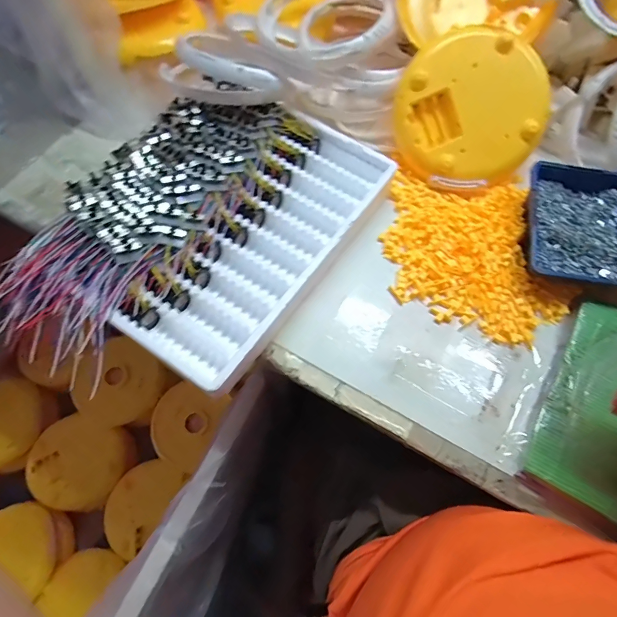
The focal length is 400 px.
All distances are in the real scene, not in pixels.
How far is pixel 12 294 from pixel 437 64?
1.692 feet

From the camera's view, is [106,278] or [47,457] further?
[47,457]

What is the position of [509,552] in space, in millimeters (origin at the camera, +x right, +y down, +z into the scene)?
(157, 191, 300)

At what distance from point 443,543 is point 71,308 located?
0.41 m

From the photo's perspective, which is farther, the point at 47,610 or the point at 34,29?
the point at 47,610

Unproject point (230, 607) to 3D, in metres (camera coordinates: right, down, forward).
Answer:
(-0.161, 0.620, 0.788)

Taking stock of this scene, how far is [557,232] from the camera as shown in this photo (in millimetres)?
443

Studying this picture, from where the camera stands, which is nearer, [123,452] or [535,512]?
[535,512]

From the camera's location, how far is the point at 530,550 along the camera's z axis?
0.983 feet

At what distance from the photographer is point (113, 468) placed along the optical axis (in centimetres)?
78.3

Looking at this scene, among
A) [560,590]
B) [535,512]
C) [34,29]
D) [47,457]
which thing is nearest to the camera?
[560,590]

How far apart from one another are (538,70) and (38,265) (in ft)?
1.93

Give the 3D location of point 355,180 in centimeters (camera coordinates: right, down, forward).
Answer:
(5.7, -15.5, 49.0)

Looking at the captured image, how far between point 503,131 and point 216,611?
997 mm

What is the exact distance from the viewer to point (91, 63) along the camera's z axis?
1.627 ft

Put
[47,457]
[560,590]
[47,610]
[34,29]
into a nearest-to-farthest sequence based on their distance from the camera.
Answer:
[560,590] → [34,29] → [47,610] → [47,457]

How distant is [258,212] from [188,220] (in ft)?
0.26

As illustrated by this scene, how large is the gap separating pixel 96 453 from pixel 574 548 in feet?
2.63

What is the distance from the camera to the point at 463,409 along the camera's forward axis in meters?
0.39

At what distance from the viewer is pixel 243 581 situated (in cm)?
79.3

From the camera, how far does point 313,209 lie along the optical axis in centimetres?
46.0

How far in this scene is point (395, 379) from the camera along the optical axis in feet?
1.32

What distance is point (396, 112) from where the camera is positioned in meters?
0.50
